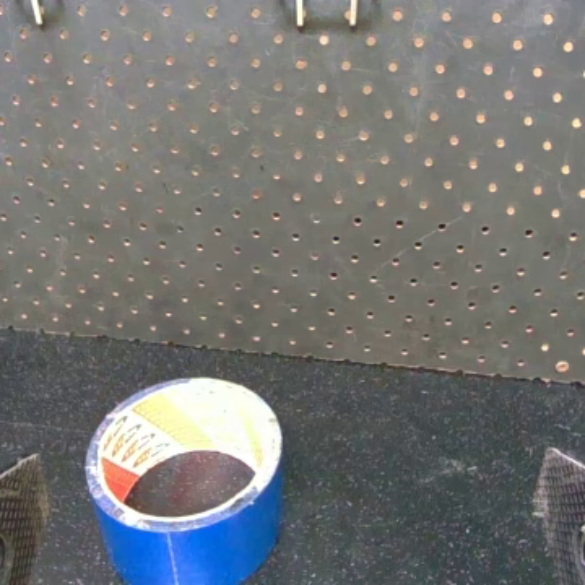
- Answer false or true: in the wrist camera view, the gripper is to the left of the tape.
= false
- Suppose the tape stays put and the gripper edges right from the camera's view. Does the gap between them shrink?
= no
